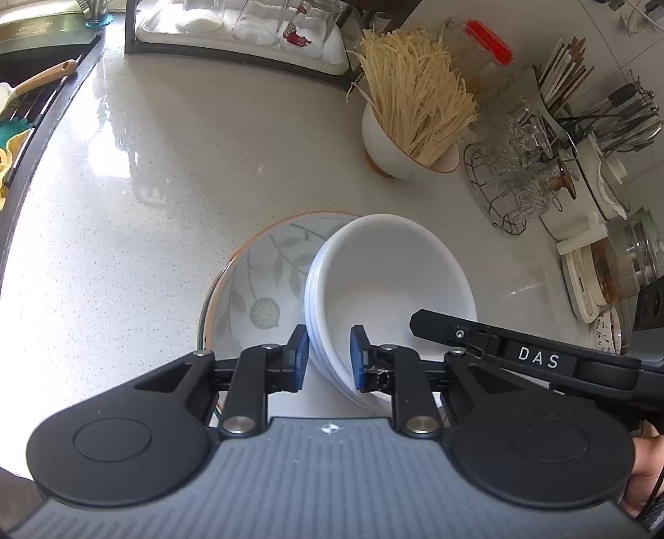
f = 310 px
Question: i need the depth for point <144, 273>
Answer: approx. 19.5 centimeters

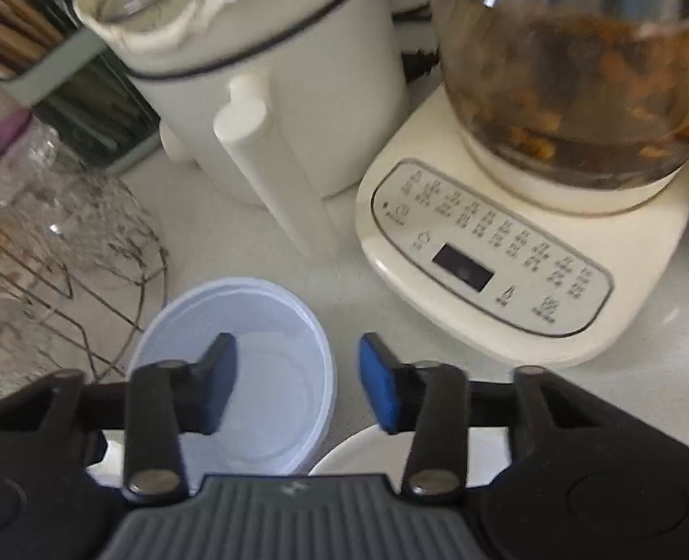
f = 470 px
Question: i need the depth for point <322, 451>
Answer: approx. 24.3 centimeters

